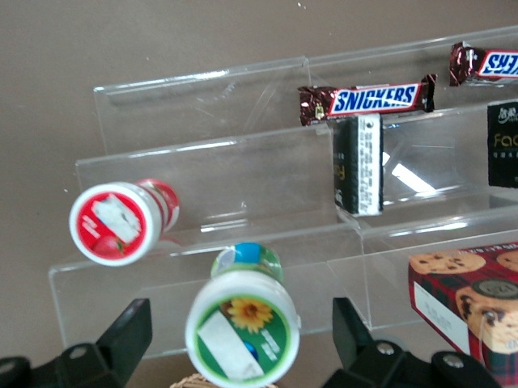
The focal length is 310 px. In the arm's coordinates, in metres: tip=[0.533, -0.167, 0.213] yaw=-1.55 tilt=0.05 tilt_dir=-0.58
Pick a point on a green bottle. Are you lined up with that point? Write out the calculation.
Green bottle: pixel (243, 324)
Where the gripper would land: (243, 301)
Offset right in the image ~ 0.001 m
Offset up in the image ~ -0.006 m
Image right, in the arm's axes = (cos(yaw), sin(yaw)) = (cos(-1.55), sin(-1.55)) = (0.021, -1.000)
Image up, in the arm's axes = (-sin(yaw), cos(yaw)) = (1.000, 0.021)
Move = offset right * image right + offset up * image up = 0.001 * (0.021, -1.000) + (-0.006) * (1.000, 0.021) = (-0.006, -0.001) m
New position = tip + move = (0.533, -0.167) + (-0.006, -0.001) = (0.527, -0.168) m
Distance to move = sqrt((-0.006)**2 + (-0.001)**2) = 0.006 m
Lined up (within 0.02 m)? 0.006 < 0.02, so yes
